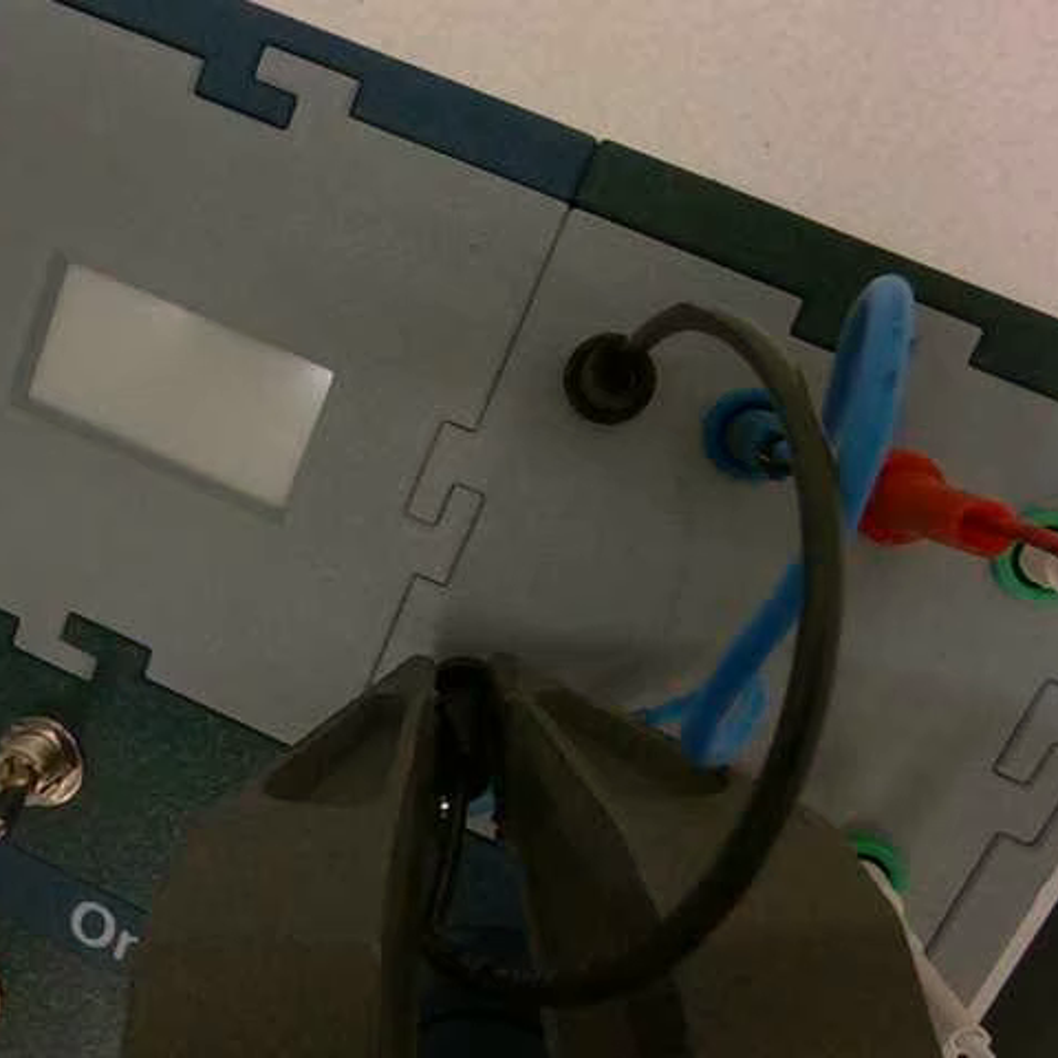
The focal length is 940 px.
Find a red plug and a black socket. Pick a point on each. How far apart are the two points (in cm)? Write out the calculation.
Red plug: at (926, 503), depth ≈ 12.6 cm
Black socket: at (611, 382), depth ≈ 14.1 cm
Offset in the image plane ≈ 4.4 cm
Depth offset = 14.1 - 12.6 = 1.5 cm
Distance = √(offset in the image plane² + depth offset²) = √(4.4² + 1.5²) = 4.6 cm
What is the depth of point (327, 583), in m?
0.157
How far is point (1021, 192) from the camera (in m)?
0.133
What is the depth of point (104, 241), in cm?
15.3
